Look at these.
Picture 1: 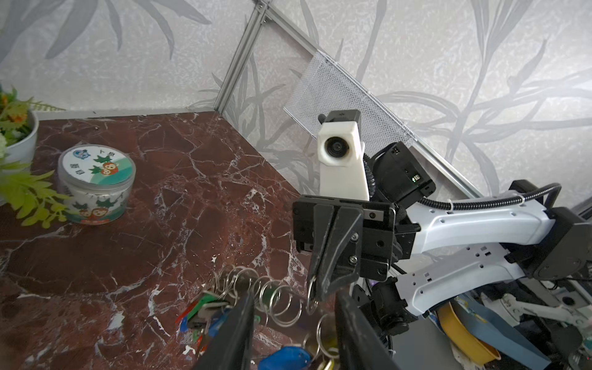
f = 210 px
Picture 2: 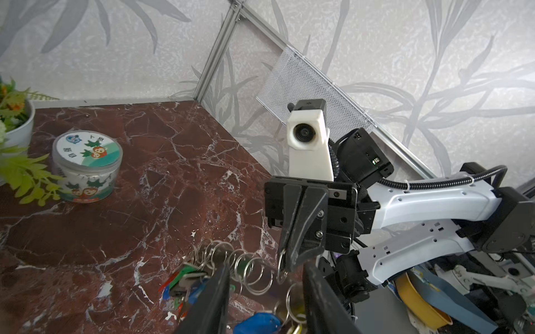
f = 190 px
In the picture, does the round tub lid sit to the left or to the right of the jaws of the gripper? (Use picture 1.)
left

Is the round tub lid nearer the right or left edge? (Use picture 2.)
left

